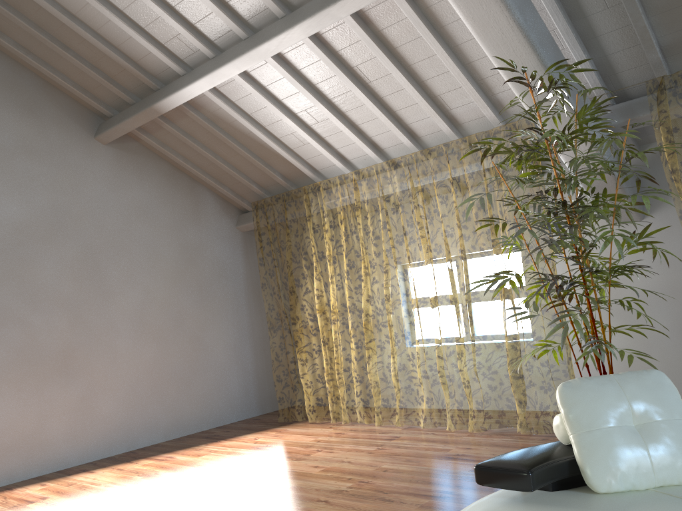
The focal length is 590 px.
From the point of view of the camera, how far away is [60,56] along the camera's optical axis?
18.1ft

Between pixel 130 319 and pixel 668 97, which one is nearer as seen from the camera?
pixel 130 319

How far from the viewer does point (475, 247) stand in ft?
43.4

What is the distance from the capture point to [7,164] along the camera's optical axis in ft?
18.0

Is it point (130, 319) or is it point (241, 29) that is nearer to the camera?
point (241, 29)

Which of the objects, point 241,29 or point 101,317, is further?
point 101,317

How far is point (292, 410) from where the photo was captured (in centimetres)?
1659

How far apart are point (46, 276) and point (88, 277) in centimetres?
41

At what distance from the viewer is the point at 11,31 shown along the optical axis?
5.33m

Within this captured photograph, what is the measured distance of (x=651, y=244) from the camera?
331cm

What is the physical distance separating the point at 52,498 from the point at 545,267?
10026 millimetres

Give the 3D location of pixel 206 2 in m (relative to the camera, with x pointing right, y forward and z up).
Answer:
(-1.02, 4.50, 1.92)

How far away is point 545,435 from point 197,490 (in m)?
2.72

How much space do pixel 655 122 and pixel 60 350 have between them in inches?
382

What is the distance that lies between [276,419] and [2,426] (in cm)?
283

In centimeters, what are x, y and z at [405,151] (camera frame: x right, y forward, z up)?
(63, 580, 102)

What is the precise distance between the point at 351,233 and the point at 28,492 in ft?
38.9

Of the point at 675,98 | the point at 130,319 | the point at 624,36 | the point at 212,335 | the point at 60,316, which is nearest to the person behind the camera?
the point at 624,36

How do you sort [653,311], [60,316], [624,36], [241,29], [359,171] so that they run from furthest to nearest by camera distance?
[359,171]
[60,316]
[653,311]
[241,29]
[624,36]

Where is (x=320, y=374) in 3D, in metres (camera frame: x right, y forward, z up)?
(-0.57, 16.51, -3.34)

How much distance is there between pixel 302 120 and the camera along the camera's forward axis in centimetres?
567

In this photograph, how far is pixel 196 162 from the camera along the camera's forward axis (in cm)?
673

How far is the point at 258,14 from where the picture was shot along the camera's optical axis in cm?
459
